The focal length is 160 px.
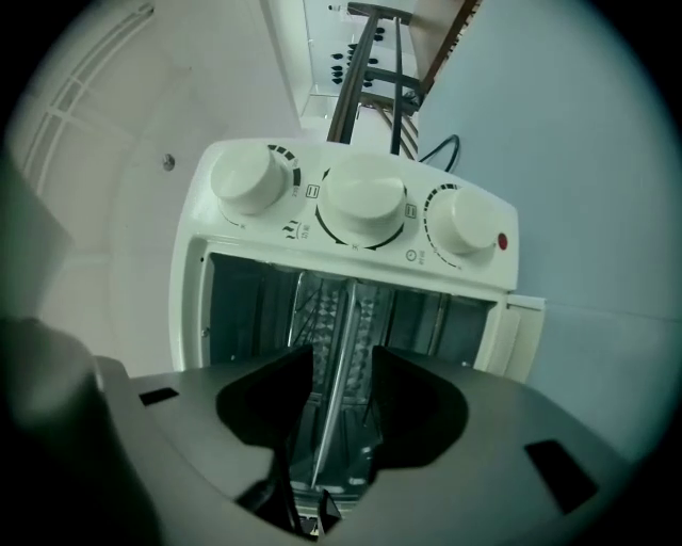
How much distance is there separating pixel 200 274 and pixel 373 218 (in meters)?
0.110

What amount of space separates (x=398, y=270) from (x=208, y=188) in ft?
0.421

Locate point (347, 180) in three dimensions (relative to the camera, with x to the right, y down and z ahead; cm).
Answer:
(0.3, -4.4, 7.3)

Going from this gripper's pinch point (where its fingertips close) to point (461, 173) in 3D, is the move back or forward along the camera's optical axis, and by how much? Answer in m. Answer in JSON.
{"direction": "forward", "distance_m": 0.088}

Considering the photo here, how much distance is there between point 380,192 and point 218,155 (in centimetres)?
11.2

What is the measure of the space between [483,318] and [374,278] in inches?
4.27

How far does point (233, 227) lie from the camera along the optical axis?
8.1 centimetres

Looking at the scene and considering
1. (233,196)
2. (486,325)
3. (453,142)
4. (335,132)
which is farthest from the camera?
(335,132)

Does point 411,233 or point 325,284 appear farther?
point 325,284

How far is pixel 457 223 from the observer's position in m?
0.071

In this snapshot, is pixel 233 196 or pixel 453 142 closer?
pixel 233 196

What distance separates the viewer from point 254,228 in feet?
0.266

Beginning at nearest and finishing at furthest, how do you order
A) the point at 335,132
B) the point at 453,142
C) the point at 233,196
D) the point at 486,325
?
the point at 233,196 < the point at 486,325 < the point at 453,142 < the point at 335,132

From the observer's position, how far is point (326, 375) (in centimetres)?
32.9

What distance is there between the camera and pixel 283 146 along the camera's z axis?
0.082 m

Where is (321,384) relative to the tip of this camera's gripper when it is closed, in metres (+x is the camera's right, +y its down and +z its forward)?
(-0.042, 0.211, 0.222)

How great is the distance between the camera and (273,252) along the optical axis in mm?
85

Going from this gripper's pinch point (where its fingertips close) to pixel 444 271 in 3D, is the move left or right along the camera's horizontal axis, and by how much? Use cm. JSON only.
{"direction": "right", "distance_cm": 6.7}

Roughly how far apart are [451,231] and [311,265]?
0.256ft

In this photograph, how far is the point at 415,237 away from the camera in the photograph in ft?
0.274

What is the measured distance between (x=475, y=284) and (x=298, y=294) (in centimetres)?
29.8

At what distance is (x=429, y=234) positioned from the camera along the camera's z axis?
83 millimetres

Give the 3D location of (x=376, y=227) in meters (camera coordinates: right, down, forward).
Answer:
(0.017, -0.021, 0.078)

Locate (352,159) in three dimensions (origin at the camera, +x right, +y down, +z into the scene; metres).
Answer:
(0.005, -0.058, 0.074)

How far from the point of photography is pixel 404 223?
0.083m

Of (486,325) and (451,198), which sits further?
(486,325)

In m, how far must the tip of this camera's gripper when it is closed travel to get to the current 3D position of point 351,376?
0.299
